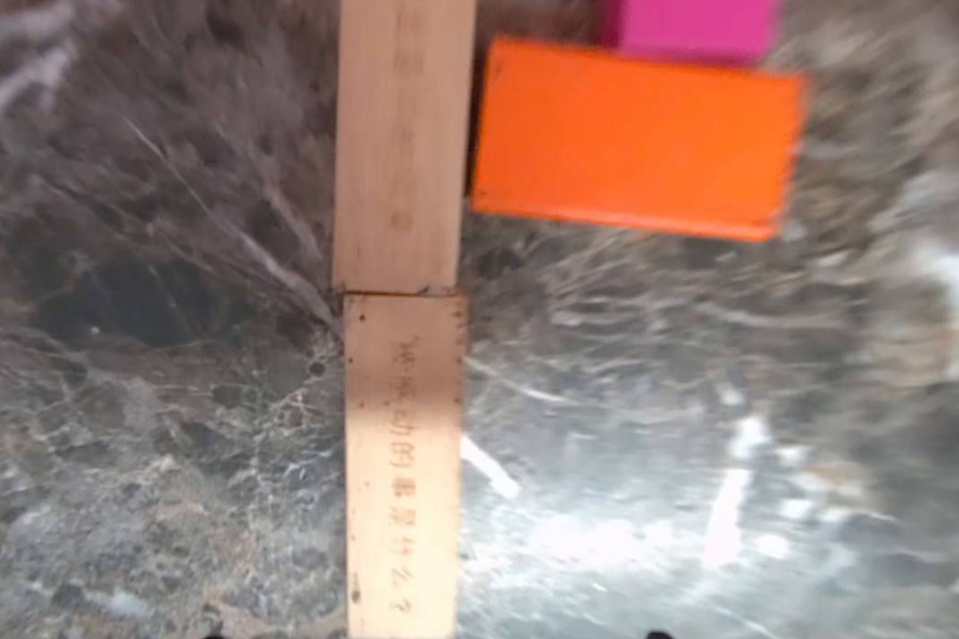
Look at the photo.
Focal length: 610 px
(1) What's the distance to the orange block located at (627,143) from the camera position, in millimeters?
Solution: 115 millimeters
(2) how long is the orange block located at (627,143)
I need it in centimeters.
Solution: 6.0 centimeters
